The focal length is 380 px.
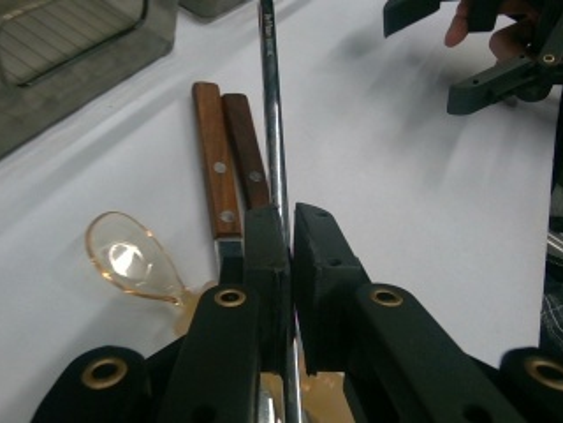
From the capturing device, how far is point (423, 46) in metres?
0.342

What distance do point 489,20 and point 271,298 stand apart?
0.277m

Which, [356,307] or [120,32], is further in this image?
[120,32]

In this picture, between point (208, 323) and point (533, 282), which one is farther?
point (533, 282)

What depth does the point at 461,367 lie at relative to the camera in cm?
5.5

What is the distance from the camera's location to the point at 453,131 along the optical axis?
0.288 m

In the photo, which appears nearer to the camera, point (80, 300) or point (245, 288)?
point (245, 288)

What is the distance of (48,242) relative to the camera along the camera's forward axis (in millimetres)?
154

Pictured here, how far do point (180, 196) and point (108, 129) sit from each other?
0.178 ft

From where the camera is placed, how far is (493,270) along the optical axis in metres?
0.227

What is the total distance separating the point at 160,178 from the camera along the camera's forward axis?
18.8 centimetres

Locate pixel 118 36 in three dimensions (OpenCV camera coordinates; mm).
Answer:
(-83, -89, 187)

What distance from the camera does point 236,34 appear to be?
0.271 metres

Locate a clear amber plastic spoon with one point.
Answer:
(127,254)

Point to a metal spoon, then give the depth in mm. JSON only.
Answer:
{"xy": [270, 106], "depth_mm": 174}

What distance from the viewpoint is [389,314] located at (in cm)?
6.7

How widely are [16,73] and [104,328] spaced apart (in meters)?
0.109

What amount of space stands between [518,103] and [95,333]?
1.190 feet

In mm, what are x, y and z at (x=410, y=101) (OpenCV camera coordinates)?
(95, -82, 292)
